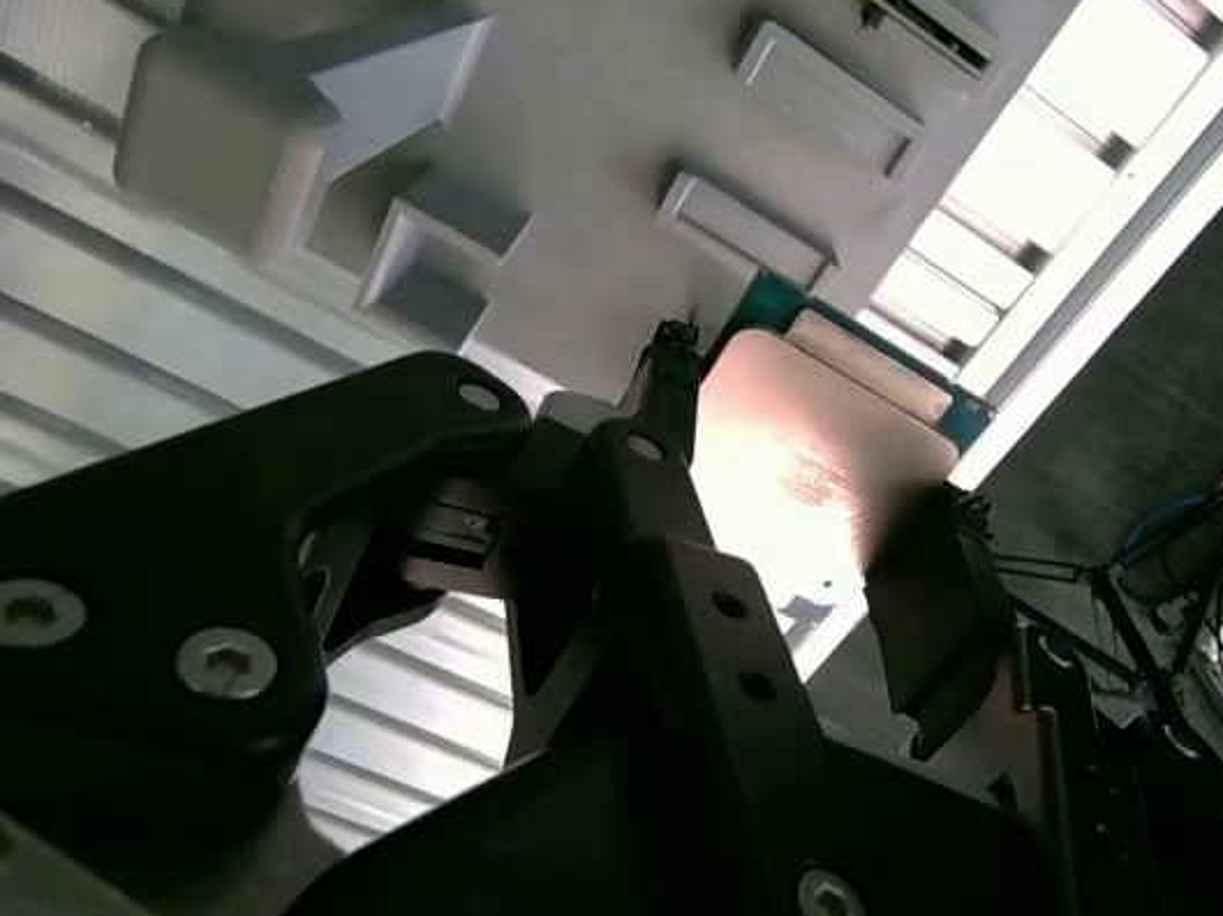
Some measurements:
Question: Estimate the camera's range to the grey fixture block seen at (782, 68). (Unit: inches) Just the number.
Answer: 10.2

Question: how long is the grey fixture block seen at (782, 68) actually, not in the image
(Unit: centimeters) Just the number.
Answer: 5.6

